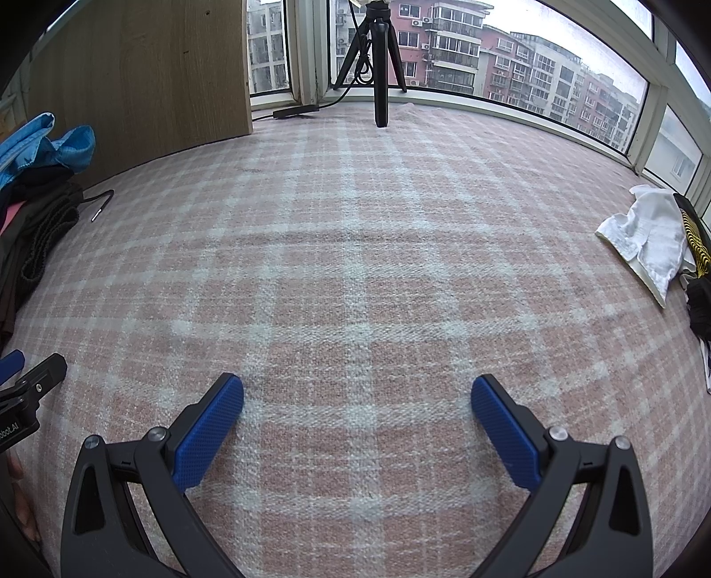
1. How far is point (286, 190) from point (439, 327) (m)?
Approx. 0.171 m
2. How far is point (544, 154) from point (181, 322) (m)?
Approx. 0.497 m
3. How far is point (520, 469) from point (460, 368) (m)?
Approx. 0.064 m
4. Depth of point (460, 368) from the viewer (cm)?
Approx. 12.1 cm
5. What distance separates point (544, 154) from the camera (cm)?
Approx. 31.1 cm
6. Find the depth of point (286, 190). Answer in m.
Approx. 0.219 m
